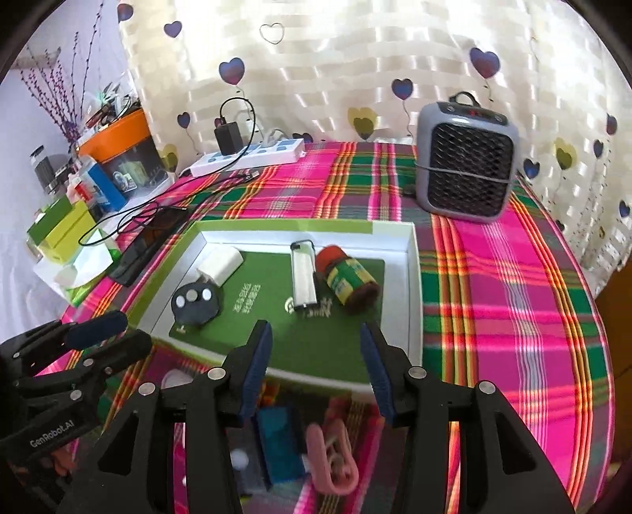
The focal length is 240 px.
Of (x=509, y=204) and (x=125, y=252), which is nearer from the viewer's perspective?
(x=509, y=204)

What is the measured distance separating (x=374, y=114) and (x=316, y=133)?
0.430ft

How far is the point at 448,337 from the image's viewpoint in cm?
15.9

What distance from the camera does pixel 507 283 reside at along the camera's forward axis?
17.9cm

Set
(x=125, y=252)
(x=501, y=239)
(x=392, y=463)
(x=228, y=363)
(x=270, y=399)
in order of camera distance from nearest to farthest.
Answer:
1. (x=228, y=363)
2. (x=392, y=463)
3. (x=270, y=399)
4. (x=501, y=239)
5. (x=125, y=252)

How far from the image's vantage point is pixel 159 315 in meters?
0.211

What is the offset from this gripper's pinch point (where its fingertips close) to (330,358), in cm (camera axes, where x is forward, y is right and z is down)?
(3.6, 1.1, 3.0)

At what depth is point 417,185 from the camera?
0.815 feet

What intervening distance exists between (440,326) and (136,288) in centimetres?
33.7

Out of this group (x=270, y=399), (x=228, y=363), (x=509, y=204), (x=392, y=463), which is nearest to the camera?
(x=228, y=363)

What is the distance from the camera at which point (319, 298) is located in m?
0.199

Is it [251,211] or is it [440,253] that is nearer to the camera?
[440,253]

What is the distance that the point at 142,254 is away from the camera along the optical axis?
28.5 cm

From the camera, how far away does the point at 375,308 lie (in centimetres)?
18.8

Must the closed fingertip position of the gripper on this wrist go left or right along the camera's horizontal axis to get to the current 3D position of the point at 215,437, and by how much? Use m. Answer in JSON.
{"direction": "left", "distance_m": 0.028}

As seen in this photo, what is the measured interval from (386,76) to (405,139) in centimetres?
14.1

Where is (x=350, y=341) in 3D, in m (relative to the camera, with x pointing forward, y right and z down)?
(0.172, 0.026, 0.056)

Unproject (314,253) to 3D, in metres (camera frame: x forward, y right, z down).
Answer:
(0.231, 0.000, -0.011)

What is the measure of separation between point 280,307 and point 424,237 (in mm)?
163

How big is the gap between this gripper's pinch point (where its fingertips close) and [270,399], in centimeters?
6.9

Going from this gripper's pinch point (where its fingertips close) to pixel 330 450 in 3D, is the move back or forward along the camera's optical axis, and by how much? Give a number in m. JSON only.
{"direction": "back", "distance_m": 0.019}

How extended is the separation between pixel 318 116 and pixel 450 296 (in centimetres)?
43.3

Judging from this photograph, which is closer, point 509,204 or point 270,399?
point 270,399

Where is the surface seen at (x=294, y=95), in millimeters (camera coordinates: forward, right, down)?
(404, -41, -343)

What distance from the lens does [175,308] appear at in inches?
7.55

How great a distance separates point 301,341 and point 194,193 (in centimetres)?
37.2

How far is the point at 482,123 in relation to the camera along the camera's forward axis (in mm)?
160
